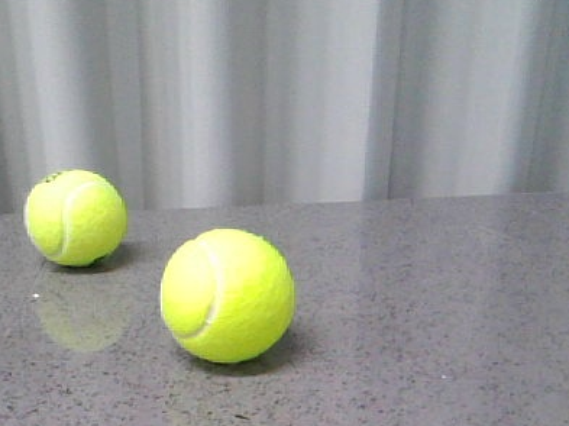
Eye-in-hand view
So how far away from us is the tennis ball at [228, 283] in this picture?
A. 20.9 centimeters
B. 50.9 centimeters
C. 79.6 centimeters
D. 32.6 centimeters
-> D
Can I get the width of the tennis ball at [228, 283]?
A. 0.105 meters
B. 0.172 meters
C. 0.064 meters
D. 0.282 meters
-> C
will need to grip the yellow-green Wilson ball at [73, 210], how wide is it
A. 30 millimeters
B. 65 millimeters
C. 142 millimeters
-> B
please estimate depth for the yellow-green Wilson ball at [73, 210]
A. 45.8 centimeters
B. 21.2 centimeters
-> A
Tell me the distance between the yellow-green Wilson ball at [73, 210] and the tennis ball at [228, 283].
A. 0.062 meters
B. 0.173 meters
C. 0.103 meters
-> B
